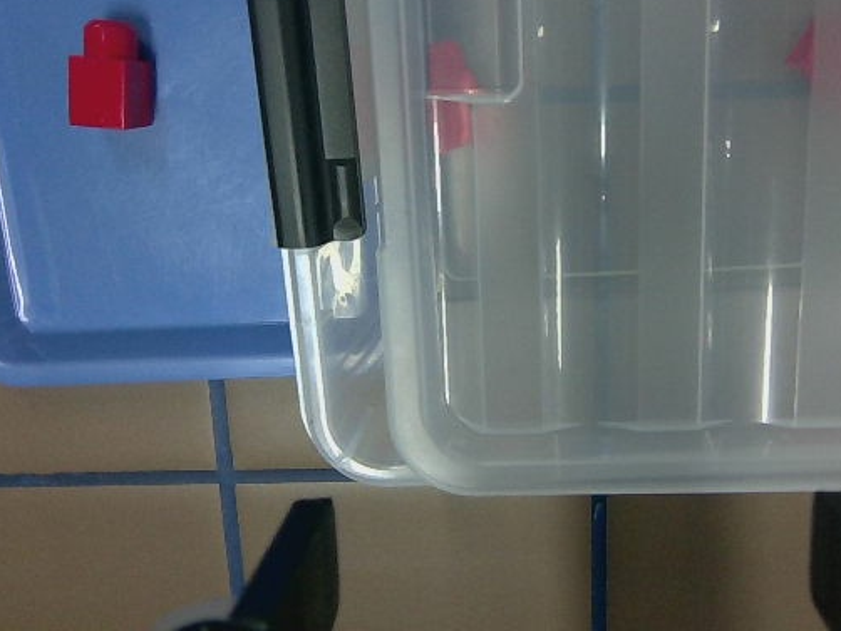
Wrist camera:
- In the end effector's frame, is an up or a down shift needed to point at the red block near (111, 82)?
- up
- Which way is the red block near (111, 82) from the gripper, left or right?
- left
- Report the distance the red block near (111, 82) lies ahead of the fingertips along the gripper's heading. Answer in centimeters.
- 27.2 centimeters
